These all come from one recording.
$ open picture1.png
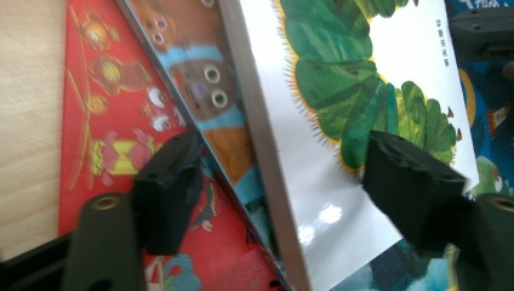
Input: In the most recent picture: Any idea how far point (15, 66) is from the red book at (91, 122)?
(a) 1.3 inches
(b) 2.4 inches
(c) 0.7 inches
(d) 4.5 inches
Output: (a)
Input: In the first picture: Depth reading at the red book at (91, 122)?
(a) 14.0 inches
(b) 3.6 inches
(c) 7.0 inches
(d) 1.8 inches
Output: (b)
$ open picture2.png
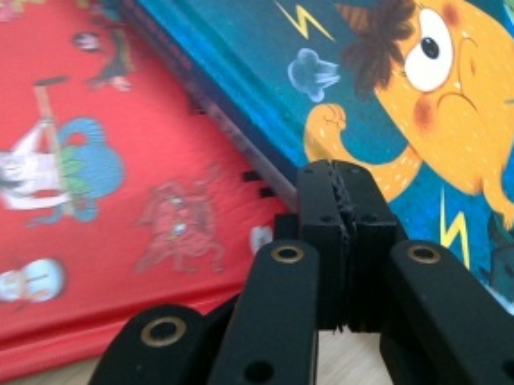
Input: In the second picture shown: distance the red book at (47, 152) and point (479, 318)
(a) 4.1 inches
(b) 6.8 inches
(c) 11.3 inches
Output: (a)
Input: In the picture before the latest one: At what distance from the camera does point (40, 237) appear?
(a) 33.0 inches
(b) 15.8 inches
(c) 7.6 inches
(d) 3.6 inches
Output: (d)
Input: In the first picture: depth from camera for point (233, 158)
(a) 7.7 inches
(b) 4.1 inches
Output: (b)
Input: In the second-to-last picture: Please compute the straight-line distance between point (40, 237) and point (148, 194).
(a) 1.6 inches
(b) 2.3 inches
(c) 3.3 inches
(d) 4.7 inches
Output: (b)
